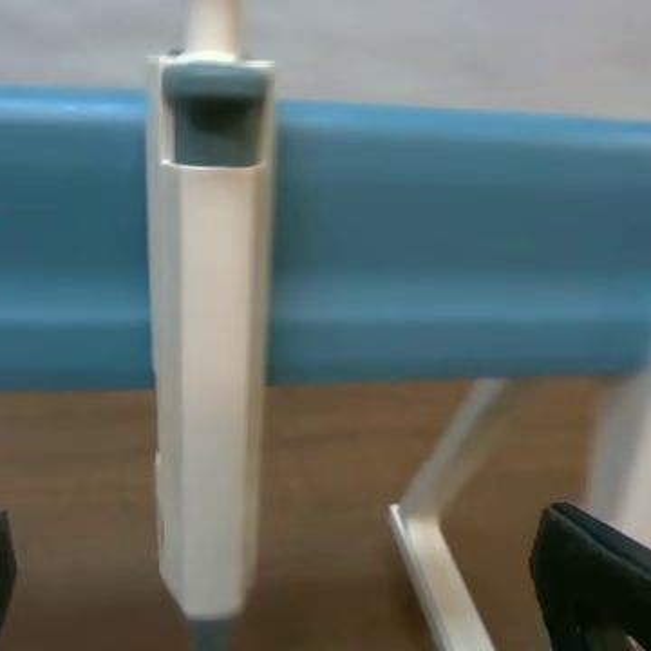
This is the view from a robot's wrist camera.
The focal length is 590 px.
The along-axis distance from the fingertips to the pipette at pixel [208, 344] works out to 4.1 cm.
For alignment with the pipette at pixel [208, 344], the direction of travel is left.
